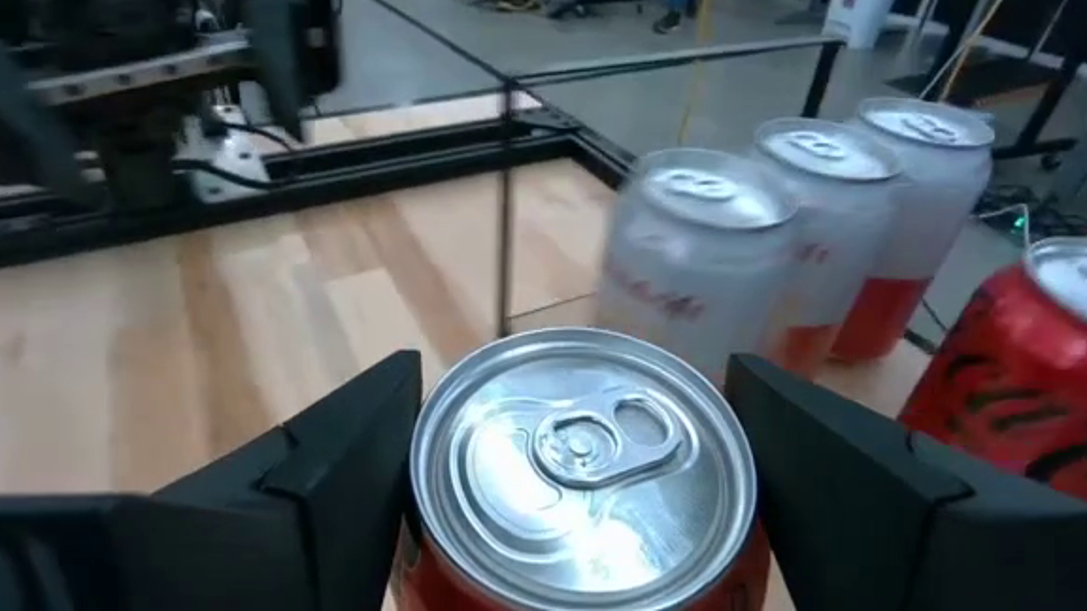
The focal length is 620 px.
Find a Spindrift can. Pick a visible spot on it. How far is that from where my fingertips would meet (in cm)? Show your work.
Where the fingertips would meet: at (577, 379), depth ≈ 10.9 cm
Spindrift can: at (836, 166), depth ≈ 23.4 cm
Forward = object depth − fingertip depth = 23.4 − 10.9 = 12.5 cm
Right of the fingertips ≈ 11.2 cm
Down from the fingertips ≈ -6.0 cm
Total distance = √(forward² + right² + down²) = √(12.5² + 11.2² + (-6.0)²) = 17.8 cm
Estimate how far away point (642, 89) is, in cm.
329.6
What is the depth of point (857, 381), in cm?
31.0
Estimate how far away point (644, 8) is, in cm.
441.3
